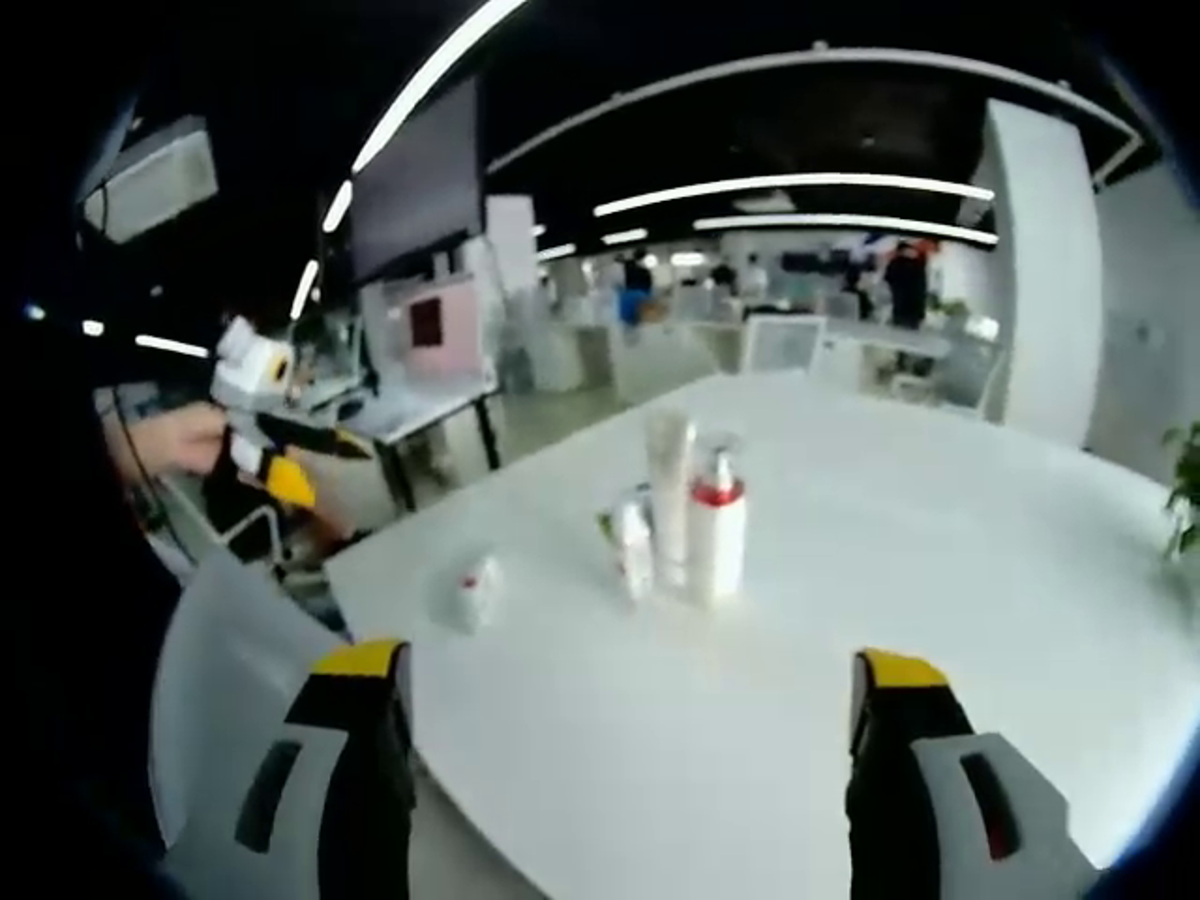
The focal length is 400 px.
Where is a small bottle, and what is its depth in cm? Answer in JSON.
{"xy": [719, 492], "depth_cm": 31.9}
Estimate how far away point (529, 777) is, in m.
0.219
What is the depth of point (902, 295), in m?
3.200
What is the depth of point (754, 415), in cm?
85.3
